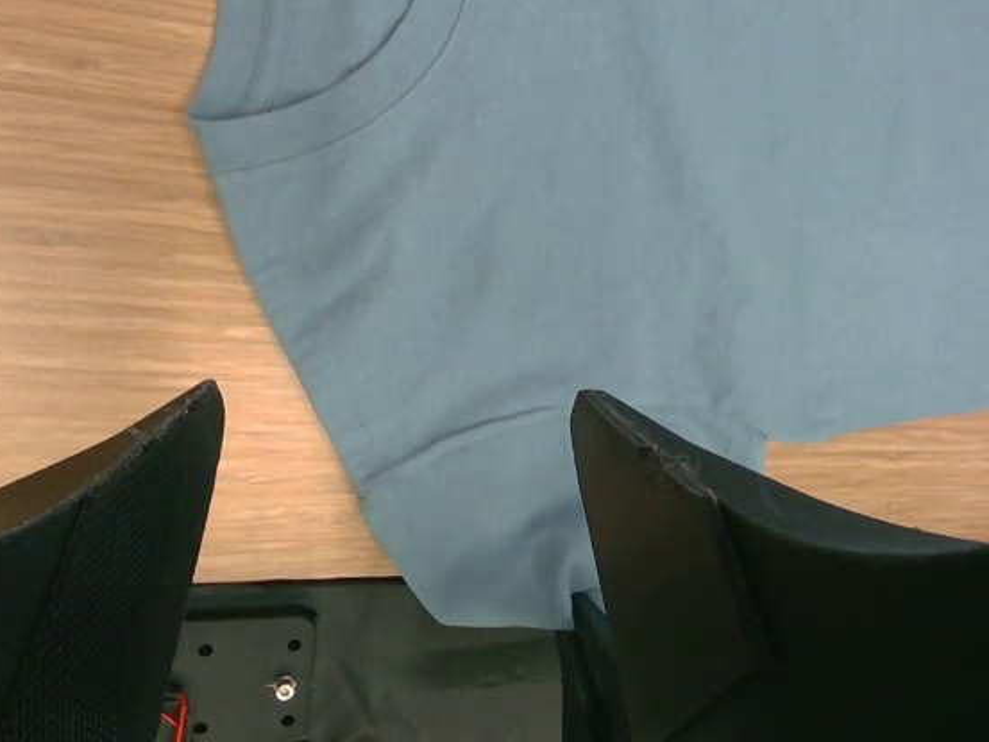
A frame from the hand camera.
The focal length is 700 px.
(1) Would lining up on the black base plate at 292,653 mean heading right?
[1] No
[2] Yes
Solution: 1
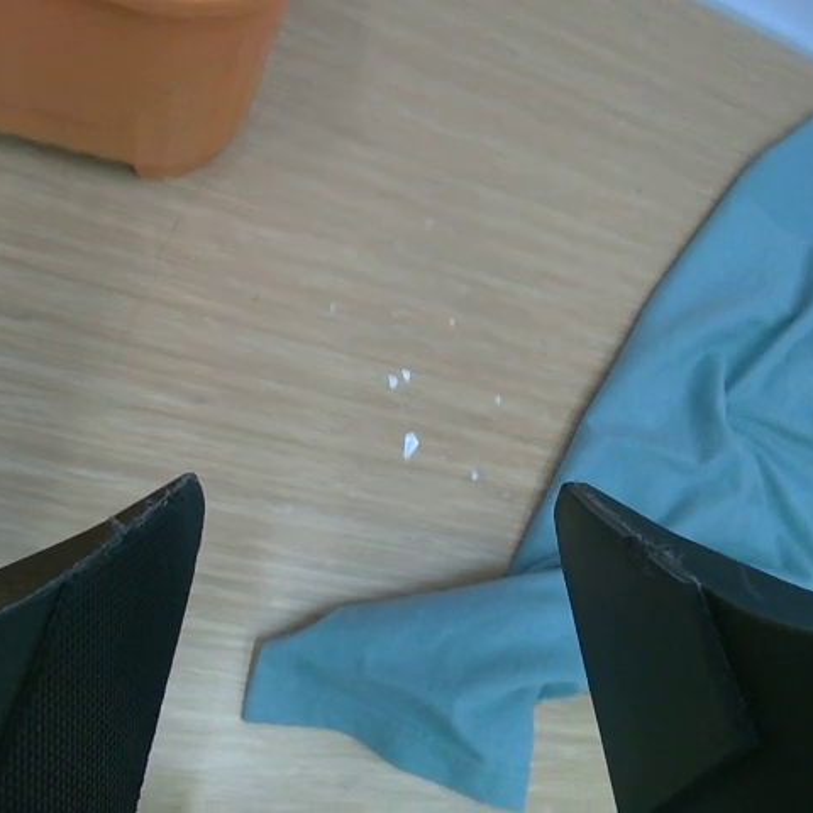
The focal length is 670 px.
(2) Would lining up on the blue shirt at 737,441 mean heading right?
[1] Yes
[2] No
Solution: 1
